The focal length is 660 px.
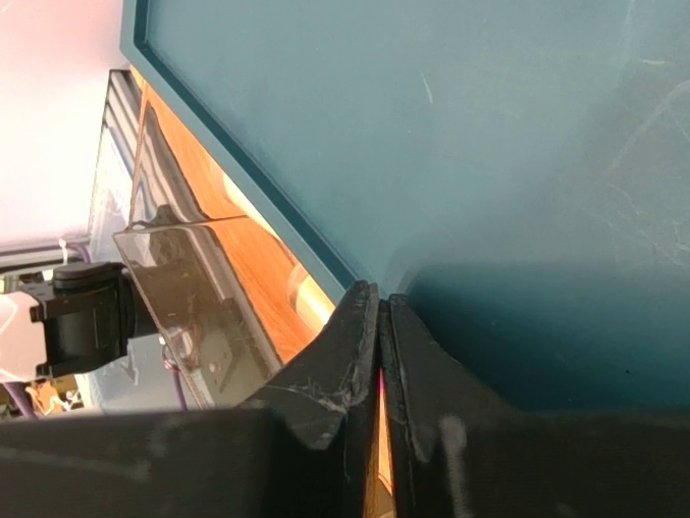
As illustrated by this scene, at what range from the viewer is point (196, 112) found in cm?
21.6

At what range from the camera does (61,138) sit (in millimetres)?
817

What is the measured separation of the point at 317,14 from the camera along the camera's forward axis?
6.16 inches

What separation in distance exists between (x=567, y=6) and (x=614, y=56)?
0.040 feet

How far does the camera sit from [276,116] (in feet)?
0.593

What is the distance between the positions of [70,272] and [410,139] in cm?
49.4

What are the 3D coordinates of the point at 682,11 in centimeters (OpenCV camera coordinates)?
(4.6, -3.4, 8.5)

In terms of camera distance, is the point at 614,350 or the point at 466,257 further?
the point at 466,257

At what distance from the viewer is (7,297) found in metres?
0.533

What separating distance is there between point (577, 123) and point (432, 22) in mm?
39

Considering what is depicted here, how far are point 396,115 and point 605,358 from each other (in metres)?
0.066

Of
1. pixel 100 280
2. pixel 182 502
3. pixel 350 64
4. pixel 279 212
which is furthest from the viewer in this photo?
pixel 100 280

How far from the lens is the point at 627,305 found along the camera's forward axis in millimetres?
100

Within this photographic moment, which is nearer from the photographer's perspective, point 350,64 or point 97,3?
point 350,64

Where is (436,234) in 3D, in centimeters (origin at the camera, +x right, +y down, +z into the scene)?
(1.9, -0.5, 13.5)

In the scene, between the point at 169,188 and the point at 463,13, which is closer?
the point at 463,13

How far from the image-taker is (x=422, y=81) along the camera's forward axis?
5.14 inches

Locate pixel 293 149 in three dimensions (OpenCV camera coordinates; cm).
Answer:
(-1.3, -3.0, 17.7)

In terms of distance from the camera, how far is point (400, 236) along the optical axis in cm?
14.6

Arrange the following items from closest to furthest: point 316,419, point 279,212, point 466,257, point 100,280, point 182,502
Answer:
1. point 182,502
2. point 316,419
3. point 466,257
4. point 279,212
5. point 100,280

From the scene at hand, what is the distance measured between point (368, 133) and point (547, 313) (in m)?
0.060

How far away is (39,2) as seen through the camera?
0.675 meters

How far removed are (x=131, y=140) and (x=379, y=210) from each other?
657 mm
